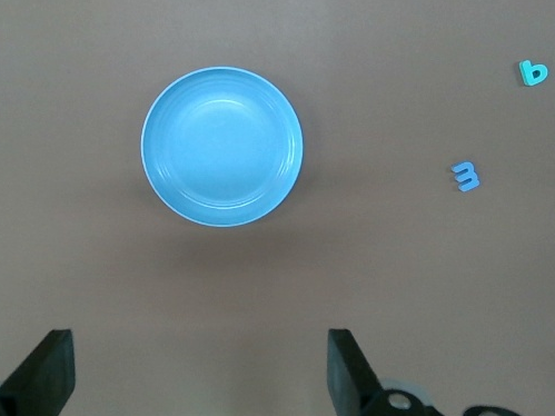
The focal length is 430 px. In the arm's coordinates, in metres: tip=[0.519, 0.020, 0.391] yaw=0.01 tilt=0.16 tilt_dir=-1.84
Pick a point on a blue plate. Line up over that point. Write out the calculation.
Blue plate: at (221, 135)
Where the gripper would land: (234, 150)
Offset right in the image: about -0.016 m
Offset up in the image: about 0.019 m
Image right, in the arm's axes = (cos(yaw), sin(yaw)) = (cos(0.01), sin(0.01)) = (1.000, 0.010)
Image up, in the arm's axes = (-sin(yaw), cos(yaw)) = (-0.010, 1.000)
Move = offset right * image right + offset up * image up = -0.016 * (1.000, 0.010) + 0.019 * (-0.010, 1.000) = (-0.016, 0.019) m
Goal = tip + move = (0.519, 0.020) + (-0.016, 0.019) = (0.503, 0.039) m
Distance to move = sqrt((-0.016)^2 + 0.019^2) = 0.025 m
Lined up before moving (within 0.02 m)? 0.025 >= 0.02, so no
